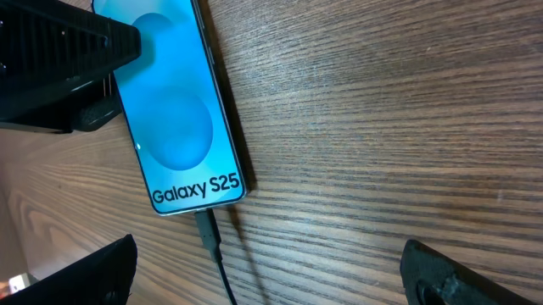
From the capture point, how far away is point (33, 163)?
451mm

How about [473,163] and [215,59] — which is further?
[215,59]

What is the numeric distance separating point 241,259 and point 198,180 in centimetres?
6.5

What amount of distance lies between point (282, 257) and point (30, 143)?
1.577 feet

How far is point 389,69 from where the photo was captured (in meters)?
0.11

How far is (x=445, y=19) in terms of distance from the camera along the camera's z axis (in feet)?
0.31

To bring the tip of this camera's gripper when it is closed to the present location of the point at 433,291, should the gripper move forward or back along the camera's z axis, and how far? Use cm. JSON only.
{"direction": "back", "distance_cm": 1.7}

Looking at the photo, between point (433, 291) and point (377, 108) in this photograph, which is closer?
point (433, 291)

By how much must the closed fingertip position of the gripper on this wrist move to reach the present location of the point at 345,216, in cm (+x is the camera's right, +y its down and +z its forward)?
(3.7, -0.4, 3.7)

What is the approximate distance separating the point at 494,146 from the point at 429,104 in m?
0.03

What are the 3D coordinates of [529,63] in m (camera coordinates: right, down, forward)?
(0.080, -0.027, 0.084)

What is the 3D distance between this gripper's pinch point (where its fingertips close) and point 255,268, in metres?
0.09

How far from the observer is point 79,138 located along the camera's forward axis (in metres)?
0.31

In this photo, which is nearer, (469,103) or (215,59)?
(469,103)

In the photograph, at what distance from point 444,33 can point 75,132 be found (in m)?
0.35

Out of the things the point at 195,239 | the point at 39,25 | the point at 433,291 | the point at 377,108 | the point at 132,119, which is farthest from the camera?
the point at 195,239

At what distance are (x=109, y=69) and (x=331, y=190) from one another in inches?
5.12

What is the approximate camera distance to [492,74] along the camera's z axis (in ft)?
0.29

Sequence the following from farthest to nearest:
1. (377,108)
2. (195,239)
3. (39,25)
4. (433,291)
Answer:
(195,239), (39,25), (377,108), (433,291)

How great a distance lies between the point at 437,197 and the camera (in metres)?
0.11

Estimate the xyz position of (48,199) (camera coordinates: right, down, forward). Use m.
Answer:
(-0.356, 0.078, 0.441)

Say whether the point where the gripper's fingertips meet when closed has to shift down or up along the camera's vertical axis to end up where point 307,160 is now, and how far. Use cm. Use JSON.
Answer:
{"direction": "up", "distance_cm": 3.0}

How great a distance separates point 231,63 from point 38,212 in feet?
1.83

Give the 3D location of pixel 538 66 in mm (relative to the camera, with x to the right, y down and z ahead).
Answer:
(82, -26, 83)

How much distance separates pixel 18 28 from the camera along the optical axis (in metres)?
0.13

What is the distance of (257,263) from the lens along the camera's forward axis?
176 mm

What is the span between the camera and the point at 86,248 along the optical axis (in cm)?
37.9
